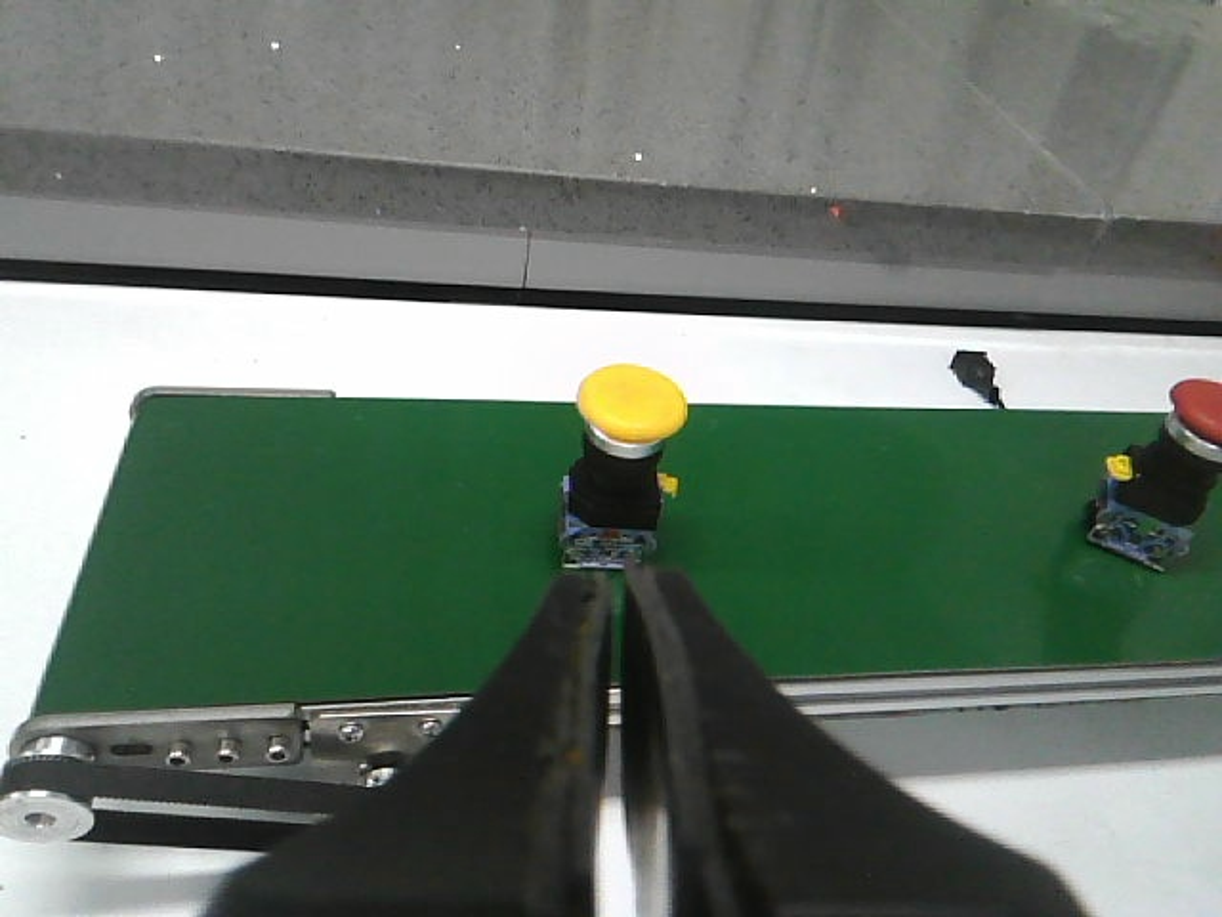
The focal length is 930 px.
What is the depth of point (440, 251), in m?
0.58
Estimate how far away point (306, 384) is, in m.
0.52
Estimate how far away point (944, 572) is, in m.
0.38
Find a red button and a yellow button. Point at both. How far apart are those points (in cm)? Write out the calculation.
Red button: pixel (1194, 396), depth ≈ 37.3 cm
Yellow button: pixel (631, 402), depth ≈ 31.5 cm
Difference across the image ≈ 22.4 cm
Depth difference = 37.3 - 31.5 = 5.8 cm
Total distance = √(difference across the image² + depth difference²) = √(22.4² + 5.8²) = 23.1 cm
